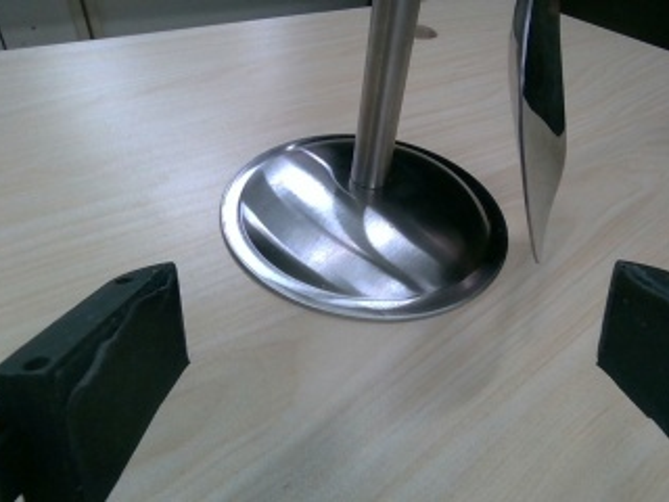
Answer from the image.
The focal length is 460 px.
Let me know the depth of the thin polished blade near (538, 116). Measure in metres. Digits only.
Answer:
0.150
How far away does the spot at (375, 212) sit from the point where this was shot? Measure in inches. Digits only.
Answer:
8.9
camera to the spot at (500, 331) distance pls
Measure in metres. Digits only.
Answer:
0.188
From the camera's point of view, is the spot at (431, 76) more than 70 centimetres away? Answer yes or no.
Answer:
no
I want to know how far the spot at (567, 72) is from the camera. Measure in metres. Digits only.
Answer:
0.418
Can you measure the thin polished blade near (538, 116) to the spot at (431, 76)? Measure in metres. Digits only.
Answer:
0.255
